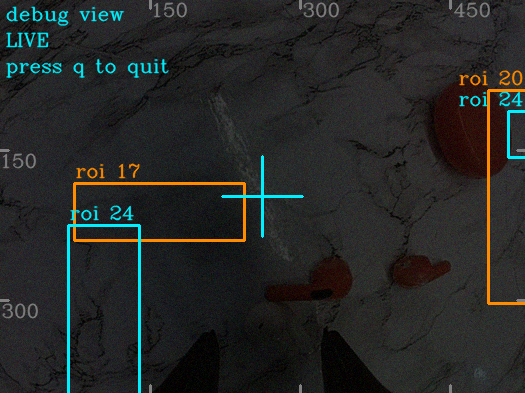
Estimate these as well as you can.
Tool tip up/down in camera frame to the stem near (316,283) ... up
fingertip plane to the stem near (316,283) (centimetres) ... 1.3
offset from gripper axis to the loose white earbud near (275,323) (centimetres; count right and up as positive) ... 0.2, 0.4
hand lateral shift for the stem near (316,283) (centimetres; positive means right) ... 1.7
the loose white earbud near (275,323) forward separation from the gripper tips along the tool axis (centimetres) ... 0.7
